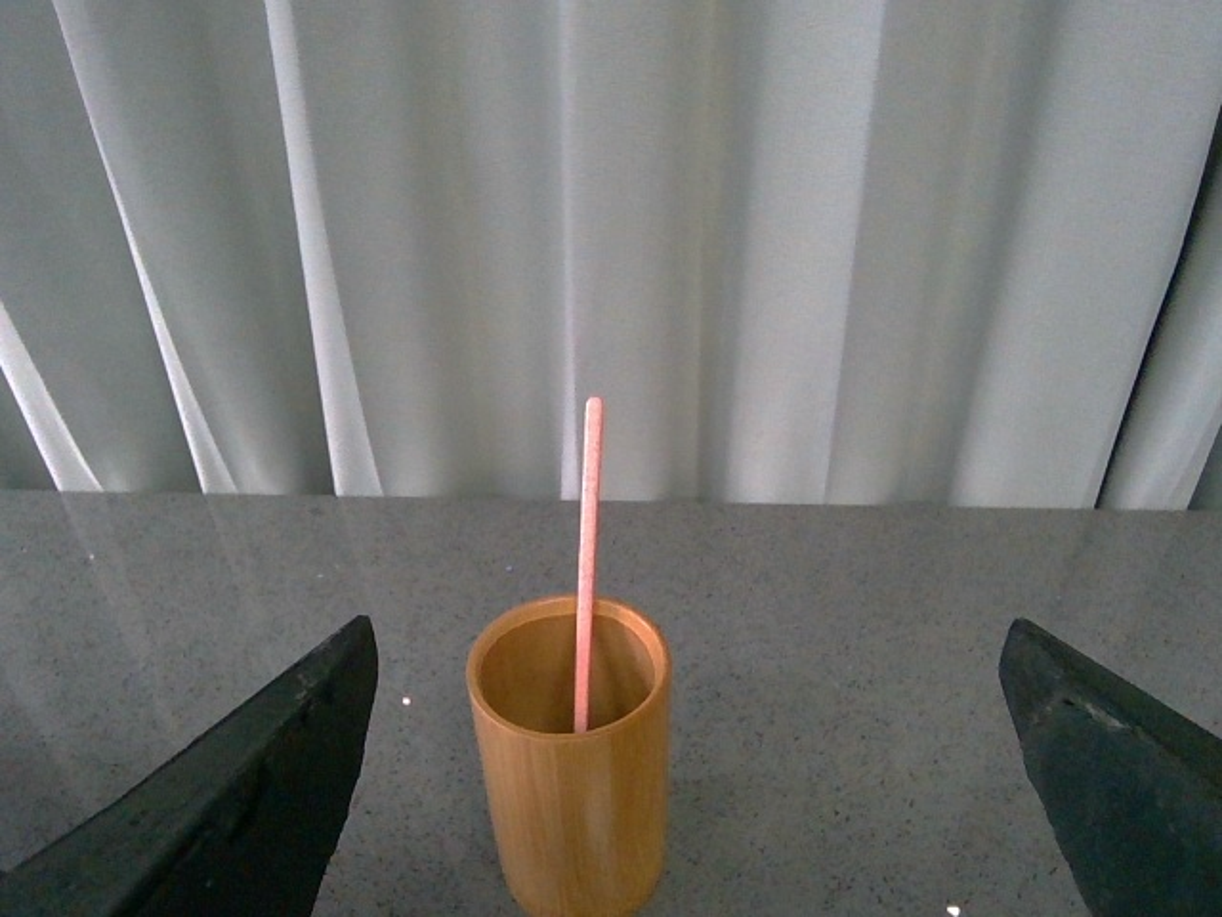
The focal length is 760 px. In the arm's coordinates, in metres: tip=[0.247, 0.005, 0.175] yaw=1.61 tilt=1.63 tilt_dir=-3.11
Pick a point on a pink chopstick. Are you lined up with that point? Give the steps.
Pink chopstick: pixel (592, 459)
Going straight down, the gripper lands: below the picture
Offset right in the picture ≈ -0.018 m
Offset up in the picture ≈ 0.219 m
Picture right, in the arm's axes = (cos(yaw), sin(yaw)) = (cos(1.61), sin(1.61)) = (-0.039, 0.999)
Picture up, in the arm's axes = (-sin(yaw), cos(yaw)) = (-0.999, -0.039)
Move = offset right · picture right + offset up · picture up = -0.018 · (-0.039, 0.999) + 0.219 · (-0.999, -0.039) = (-0.218, -0.027) m
Target = tip + move = (0.247, 0.005) + (-0.218, -0.027) = (0.029, -0.022) m
Distance to move = √((-0.218)² + (-0.027)²) = 0.220 m
Lined up (within 0.02 m)? 0.220 ≥ 0.02, so no
